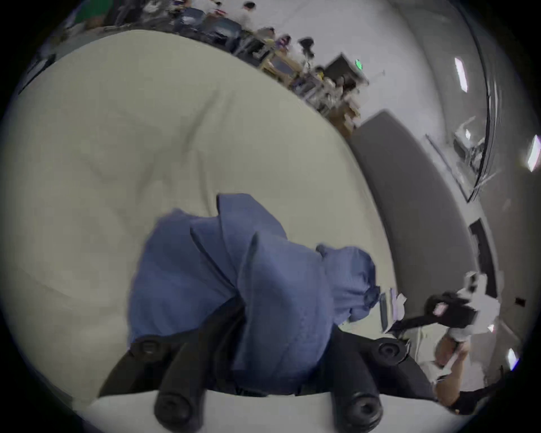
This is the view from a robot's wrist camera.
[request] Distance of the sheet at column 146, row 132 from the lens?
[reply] 19.9 cm
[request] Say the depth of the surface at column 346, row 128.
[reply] 425.5 cm
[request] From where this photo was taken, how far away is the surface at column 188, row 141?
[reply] 24.8 cm
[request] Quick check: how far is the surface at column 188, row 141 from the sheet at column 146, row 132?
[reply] 8.3 cm
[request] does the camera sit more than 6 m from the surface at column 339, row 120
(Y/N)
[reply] N
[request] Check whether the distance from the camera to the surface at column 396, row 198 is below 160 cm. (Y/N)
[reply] Y
